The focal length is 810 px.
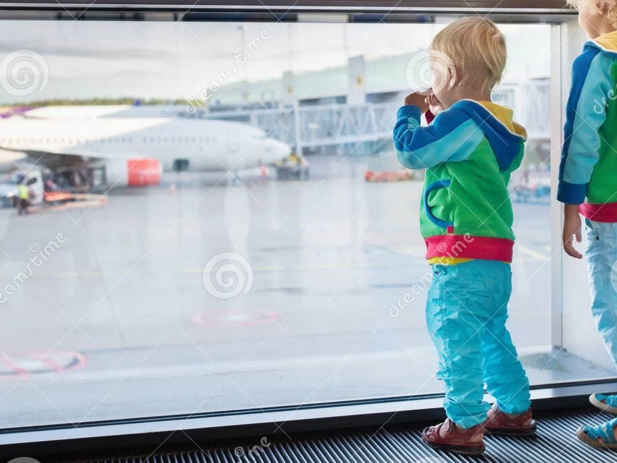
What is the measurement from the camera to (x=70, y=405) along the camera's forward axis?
2300mm

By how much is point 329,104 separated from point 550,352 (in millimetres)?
1100

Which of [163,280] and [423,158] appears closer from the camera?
[423,158]

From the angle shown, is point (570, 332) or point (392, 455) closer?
point (392, 455)

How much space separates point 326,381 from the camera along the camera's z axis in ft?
8.12

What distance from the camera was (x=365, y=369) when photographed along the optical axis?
2.55 m

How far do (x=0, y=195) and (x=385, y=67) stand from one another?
1.26 m

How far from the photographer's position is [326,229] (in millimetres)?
2569

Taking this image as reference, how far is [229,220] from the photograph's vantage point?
2.57 meters

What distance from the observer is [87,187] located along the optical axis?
2.58 meters

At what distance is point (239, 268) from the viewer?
102 inches

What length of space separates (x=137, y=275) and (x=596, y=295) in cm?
137

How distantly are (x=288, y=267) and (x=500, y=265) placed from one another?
75cm

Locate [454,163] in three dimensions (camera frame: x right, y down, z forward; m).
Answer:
(0.37, -0.18, 2.06)

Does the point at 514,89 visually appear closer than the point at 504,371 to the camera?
No

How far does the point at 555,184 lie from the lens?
268 cm

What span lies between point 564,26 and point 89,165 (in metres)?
1.58

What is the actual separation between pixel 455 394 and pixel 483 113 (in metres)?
0.72

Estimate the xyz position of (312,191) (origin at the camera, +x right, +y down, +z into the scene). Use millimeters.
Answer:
(13, -125, 2537)

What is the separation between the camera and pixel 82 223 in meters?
2.50

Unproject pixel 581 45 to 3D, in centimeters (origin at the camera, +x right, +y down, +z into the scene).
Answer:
(85, -58, 248)
